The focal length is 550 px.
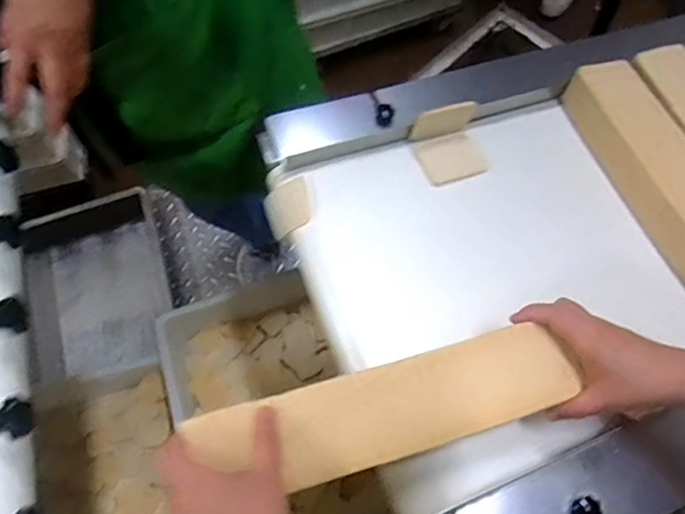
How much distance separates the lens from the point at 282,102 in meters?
0.771

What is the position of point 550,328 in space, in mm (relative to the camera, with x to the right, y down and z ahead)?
(184, 63, 479)

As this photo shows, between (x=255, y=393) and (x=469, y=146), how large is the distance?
73.0cm

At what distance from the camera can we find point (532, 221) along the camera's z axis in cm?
67.1

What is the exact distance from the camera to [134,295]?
1496 millimetres

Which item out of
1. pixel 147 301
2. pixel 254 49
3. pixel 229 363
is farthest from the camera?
pixel 147 301

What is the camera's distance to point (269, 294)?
1288 mm

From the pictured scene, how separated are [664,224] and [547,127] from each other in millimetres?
183

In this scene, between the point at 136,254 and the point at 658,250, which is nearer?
the point at 658,250

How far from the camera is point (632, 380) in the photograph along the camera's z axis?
0.435 m

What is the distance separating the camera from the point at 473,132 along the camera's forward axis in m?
0.655

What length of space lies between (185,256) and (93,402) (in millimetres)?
417

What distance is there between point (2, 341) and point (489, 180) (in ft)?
1.815

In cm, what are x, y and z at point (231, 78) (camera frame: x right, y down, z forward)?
(-13.9, -22.4, 70.6)

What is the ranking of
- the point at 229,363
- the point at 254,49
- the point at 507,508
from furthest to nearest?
the point at 229,363 → the point at 254,49 → the point at 507,508

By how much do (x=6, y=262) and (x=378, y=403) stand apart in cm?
42.7

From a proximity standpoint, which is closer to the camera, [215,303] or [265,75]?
[265,75]

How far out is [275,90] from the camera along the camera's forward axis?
29.75 inches

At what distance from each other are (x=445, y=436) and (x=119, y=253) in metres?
1.288

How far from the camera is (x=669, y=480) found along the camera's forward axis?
0.504 meters

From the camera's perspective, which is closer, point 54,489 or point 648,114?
point 648,114

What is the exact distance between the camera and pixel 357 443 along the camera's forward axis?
1.480ft

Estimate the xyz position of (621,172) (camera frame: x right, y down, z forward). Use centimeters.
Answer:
(33.4, -10.1, 64.5)
